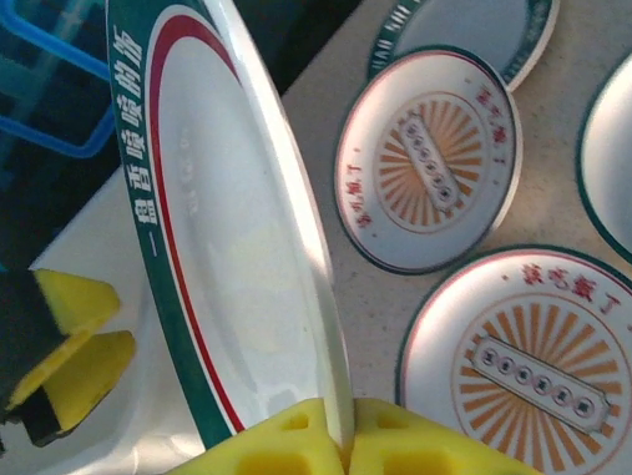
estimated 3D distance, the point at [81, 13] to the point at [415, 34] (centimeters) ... 33
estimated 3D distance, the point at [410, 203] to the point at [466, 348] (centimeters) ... 13
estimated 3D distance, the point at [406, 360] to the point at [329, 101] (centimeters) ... 30
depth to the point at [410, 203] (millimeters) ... 396
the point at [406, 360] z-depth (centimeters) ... 35
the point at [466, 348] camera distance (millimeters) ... 331
